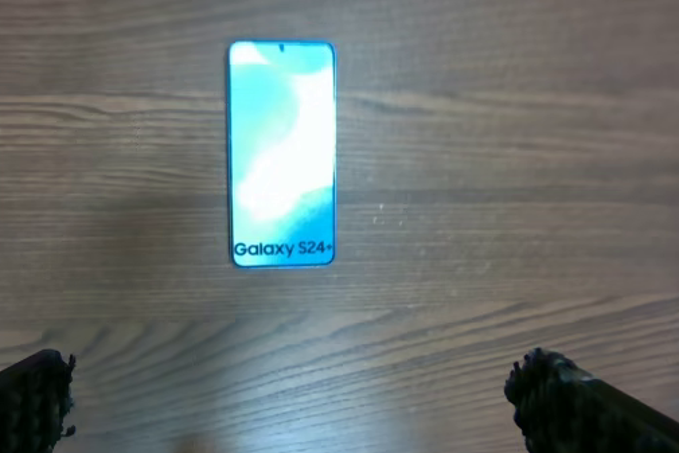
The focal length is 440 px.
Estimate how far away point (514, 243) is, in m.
0.34
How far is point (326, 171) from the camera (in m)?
0.32
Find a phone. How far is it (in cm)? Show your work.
Position in the image: (283, 120)
Endpoints: (281, 40), (281, 266)
Apparent span = 266 - 40 = 226 px
Physical span: about 15.8 cm
Distance from the camera = focal length * physical span / apparent span = 440 * 15.8 / 226 = 30.8 cm
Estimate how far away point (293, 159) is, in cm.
31.1
